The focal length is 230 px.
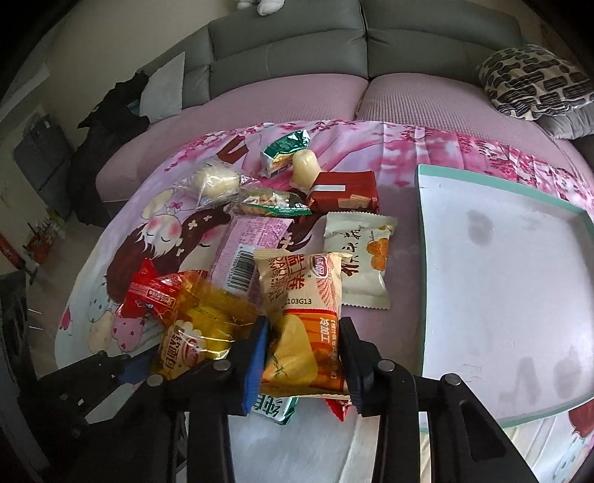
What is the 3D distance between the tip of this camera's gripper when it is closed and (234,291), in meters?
0.067

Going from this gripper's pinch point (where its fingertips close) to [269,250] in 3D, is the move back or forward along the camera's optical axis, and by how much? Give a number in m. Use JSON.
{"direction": "forward", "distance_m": 0.023}

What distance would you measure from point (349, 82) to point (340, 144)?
551 mm

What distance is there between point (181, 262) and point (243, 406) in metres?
0.213

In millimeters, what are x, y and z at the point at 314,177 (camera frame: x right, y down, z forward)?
(16, -99, 255)

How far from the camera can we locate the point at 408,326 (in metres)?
0.150

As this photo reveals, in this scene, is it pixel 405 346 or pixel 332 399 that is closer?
pixel 332 399

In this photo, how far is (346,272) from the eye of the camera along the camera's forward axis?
16.5 centimetres

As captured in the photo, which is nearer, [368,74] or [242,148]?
[242,148]

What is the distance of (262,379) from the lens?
9.3 cm

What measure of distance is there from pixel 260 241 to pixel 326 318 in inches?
4.03

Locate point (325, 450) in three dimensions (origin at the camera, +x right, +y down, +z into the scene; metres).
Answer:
(0.016, 0.125, 0.113)

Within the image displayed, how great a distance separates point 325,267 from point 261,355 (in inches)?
2.35

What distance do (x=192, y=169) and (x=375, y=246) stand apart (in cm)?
25.6

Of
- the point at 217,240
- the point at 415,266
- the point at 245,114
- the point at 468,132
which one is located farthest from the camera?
the point at 245,114

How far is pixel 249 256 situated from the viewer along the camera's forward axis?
0.588 ft

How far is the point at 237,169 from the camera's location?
0.264m

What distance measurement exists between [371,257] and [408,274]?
37 mm

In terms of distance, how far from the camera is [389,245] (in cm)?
19.0

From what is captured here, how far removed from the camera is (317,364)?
0.095 meters

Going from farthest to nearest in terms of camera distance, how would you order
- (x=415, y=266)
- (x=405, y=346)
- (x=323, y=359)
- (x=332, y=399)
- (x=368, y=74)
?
(x=368, y=74) → (x=415, y=266) → (x=405, y=346) → (x=332, y=399) → (x=323, y=359)

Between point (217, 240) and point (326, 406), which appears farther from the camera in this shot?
point (217, 240)

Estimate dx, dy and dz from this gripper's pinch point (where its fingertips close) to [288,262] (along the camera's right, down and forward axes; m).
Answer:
(-0.009, -0.036, 0.009)

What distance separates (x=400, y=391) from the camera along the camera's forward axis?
61 mm

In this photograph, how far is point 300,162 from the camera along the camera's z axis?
0.245 meters

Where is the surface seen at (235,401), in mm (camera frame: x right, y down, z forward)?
(-22, 47, 66)

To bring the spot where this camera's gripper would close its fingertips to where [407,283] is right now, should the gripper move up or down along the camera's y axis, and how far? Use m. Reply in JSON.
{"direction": "up", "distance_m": 0.020}
